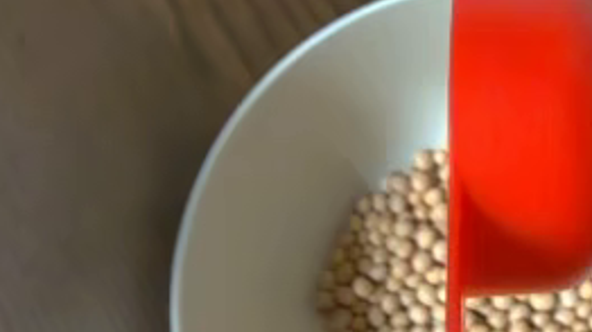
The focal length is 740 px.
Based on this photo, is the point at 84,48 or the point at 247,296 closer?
the point at 247,296

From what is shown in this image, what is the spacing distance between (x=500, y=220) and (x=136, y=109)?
288 millimetres

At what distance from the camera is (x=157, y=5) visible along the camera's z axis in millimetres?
377

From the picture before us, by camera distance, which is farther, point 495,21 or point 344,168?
point 344,168

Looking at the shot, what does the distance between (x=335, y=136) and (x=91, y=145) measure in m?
0.17

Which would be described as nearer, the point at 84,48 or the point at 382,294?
the point at 382,294

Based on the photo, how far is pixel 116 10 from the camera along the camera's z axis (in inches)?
15.18

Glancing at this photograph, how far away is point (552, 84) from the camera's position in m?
0.10

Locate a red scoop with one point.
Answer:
(532,114)

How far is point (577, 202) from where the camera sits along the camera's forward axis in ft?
0.31

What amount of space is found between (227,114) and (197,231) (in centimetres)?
13.6

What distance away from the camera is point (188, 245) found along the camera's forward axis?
0.702 ft

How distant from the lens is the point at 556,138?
0.313 feet

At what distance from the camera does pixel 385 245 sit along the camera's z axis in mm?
247

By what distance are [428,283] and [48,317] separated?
0.622 feet

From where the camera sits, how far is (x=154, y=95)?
0.36m

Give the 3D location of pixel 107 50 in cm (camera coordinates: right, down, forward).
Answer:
(-8.7, -5.5, 38.0)

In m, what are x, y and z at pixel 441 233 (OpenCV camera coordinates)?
(0.050, 0.023, 0.245)
